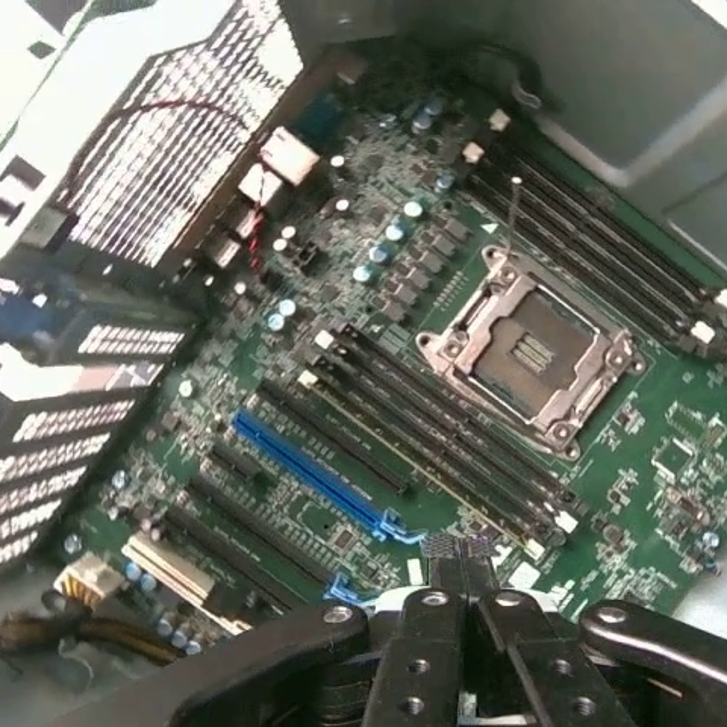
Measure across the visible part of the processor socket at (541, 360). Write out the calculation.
Actual size ≈ 8.5 cm
Edges: (467, 304), (599, 404)
Size in the image = √((599 - 467)² + (404 - 304)²) = 166 px
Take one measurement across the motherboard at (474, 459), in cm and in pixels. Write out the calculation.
Actual size ≈ 29.3 cm
Edges: (212, 292), (684, 593)
Size in the image = √((684 - 212)² + (593 - 292)²) = 560 px
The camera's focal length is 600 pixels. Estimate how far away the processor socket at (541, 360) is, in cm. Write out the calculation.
Depth = focal length × actual size / size in the image = 600 × 8.5 / 166 = 30.7 cm
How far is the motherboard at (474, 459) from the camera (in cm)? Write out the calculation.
Depth = focal length × actual size / size in the image = 600 × 29.3 / 560 = 31.4 cm
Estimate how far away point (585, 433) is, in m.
0.31
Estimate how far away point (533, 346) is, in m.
0.31
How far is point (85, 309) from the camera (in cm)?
19.9
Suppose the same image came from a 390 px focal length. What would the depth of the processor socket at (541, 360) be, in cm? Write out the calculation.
Depth = focal length × actual size / size in the image = 390 × 8.5 / 166 = 20.0 cm
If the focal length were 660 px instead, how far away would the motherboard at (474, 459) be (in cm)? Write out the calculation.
Depth = focal length × actual size / size in the image = 660 × 29.3 / 560 = 34.5 cm
